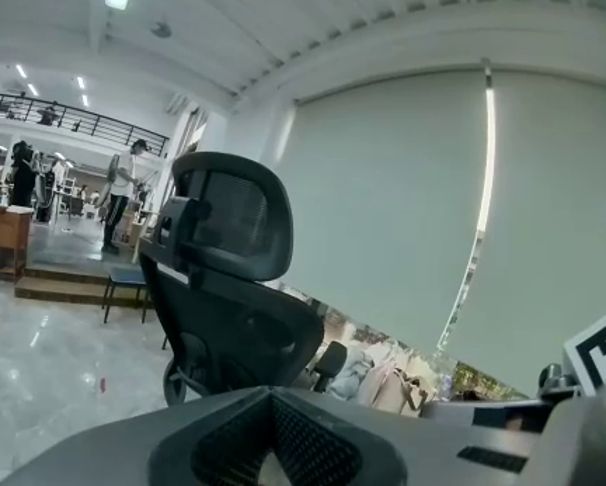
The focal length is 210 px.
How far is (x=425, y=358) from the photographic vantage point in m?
1.218

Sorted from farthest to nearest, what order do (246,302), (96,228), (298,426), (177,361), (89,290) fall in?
1. (96,228)
2. (89,290)
3. (177,361)
4. (246,302)
5. (298,426)

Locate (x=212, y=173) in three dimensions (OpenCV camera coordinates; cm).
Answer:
(-14.4, -11.9, 32.9)

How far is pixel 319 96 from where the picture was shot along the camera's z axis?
78.31 inches

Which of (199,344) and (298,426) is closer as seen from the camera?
(298,426)

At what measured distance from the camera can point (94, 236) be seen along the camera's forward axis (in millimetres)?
2838

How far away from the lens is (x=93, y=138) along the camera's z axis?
331.1 cm

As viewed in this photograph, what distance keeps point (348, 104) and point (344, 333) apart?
1936 mm

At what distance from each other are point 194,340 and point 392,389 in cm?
88.9

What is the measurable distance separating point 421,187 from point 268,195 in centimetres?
116.4

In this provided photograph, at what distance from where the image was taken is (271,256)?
315 mm

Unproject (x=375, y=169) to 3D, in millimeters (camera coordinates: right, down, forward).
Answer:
(482, -495, 1418)

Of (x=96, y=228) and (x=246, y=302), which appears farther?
(x=96, y=228)

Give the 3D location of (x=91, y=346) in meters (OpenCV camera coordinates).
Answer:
(-1.447, 0.653, 0.903)

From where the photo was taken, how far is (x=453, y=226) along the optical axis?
1.029 m

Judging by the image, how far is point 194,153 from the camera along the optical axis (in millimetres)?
337

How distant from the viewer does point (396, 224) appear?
1.234 meters

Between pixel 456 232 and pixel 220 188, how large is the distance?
45.10 inches

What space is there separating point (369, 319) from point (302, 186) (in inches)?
47.12

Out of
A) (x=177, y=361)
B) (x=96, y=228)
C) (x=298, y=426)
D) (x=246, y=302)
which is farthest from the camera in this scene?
(x=96, y=228)

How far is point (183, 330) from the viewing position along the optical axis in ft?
1.695

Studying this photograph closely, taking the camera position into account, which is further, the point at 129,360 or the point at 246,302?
the point at 129,360

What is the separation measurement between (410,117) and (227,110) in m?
2.395
